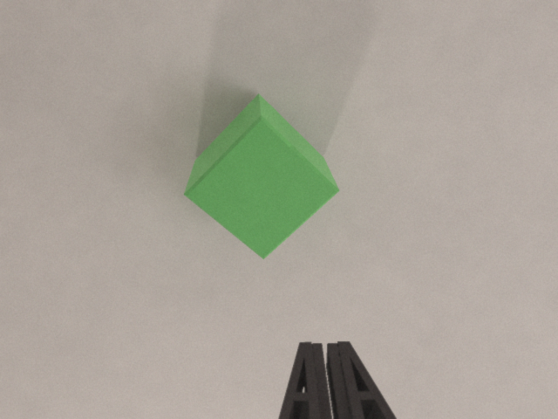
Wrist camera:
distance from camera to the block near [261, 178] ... 7.5 inches
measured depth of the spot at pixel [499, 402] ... 12.9 inches
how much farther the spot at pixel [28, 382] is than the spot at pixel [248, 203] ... 3.9 inches
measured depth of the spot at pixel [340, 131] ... 9.2 inches
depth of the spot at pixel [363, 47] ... 8.5 inches
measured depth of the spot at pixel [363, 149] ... 9.4 inches
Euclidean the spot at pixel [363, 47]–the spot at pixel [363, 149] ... 2.0 inches
